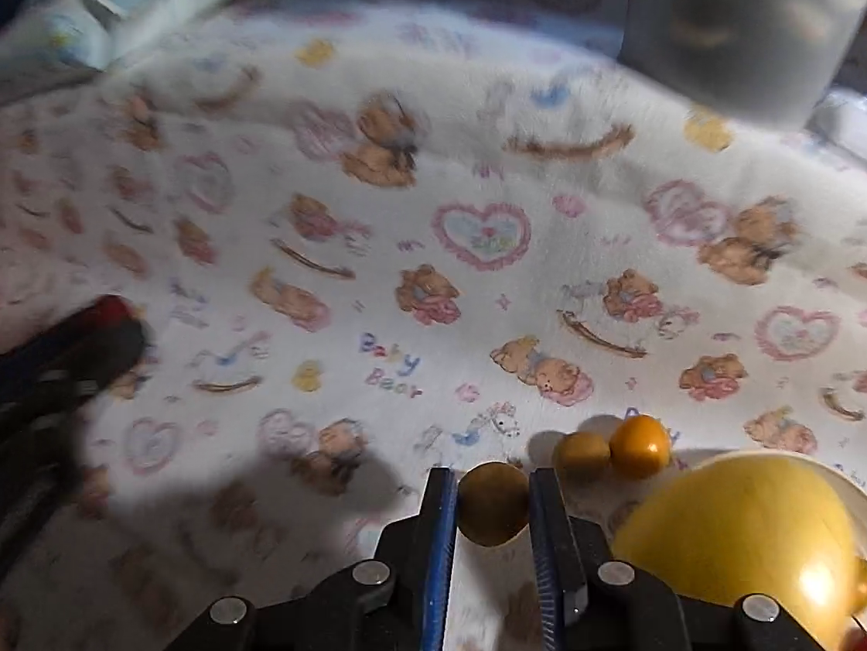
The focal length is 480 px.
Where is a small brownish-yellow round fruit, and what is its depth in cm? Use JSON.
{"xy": [493, 500], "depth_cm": 12.3}
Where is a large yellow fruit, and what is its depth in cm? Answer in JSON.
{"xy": [749, 534], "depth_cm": 10.5}
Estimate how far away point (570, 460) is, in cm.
19.3
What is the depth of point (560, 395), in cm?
22.5
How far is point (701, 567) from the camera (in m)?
0.107
